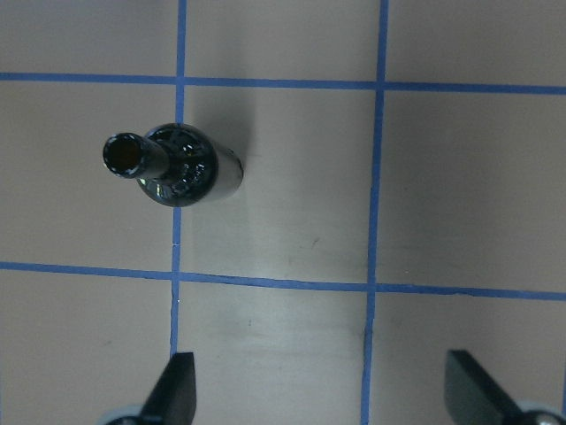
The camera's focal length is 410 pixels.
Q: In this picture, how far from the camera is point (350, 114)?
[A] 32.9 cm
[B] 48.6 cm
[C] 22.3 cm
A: B
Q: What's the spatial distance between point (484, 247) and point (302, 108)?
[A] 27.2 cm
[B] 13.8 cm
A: A
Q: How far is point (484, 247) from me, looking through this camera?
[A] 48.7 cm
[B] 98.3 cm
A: A
